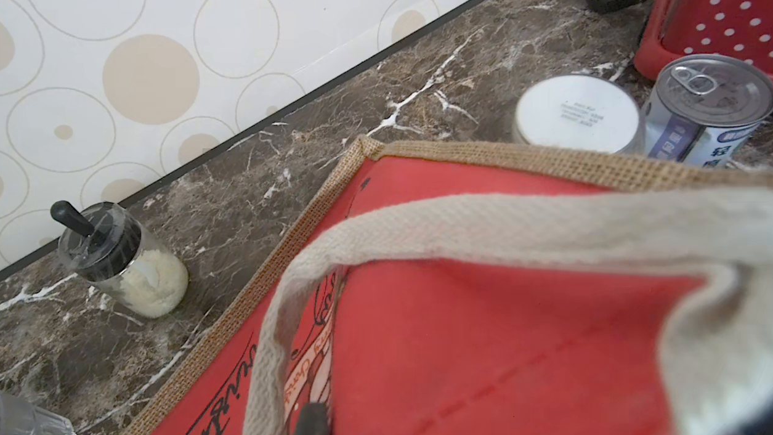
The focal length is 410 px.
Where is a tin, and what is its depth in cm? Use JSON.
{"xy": [712, 97], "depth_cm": 32.1}
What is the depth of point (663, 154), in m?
0.347
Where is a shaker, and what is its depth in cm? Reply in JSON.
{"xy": [109, 251], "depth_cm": 34.0}
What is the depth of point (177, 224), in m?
0.483
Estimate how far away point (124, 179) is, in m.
0.538
